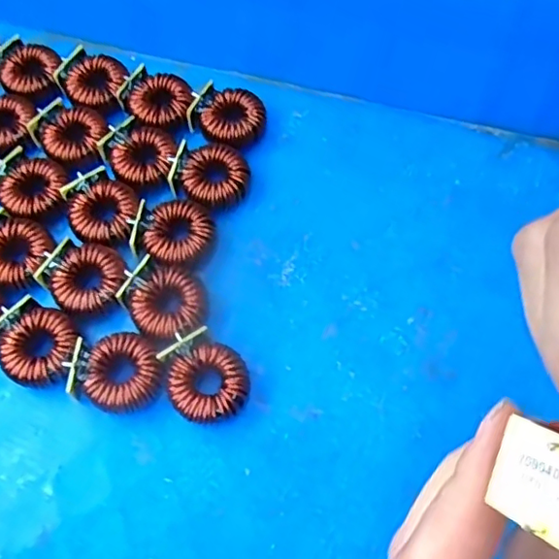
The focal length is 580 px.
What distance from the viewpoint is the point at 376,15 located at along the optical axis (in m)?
0.287

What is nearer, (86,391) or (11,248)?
(86,391)

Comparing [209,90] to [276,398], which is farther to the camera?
[209,90]

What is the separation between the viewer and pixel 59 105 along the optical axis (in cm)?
32.8

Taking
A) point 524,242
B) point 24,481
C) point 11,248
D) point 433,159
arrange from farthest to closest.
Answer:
1. point 433,159
2. point 11,248
3. point 24,481
4. point 524,242

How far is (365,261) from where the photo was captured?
29.9cm

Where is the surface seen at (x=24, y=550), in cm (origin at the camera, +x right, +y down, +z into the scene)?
(-10.7, 11.4, 24.4)

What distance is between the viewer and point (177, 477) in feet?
0.843

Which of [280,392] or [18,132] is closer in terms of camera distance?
[280,392]

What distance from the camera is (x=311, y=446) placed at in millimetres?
261

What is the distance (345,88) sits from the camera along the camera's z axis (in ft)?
1.100

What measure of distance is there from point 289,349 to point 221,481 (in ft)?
0.221

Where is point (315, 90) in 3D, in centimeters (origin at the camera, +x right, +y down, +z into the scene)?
(2.1, -11.1, 34.2)

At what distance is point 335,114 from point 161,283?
0.145 metres

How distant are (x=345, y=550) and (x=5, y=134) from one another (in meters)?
0.275

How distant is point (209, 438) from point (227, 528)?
0.127ft

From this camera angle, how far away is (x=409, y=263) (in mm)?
297

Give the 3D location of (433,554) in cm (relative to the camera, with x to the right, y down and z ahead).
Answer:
(3.3, 6.0, 12.6)

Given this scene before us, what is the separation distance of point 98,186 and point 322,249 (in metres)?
0.122

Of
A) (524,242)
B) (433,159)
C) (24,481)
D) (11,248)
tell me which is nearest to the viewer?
(524,242)

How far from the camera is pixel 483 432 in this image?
0.426 feet

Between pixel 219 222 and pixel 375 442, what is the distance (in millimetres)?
134

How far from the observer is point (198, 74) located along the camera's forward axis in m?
0.361
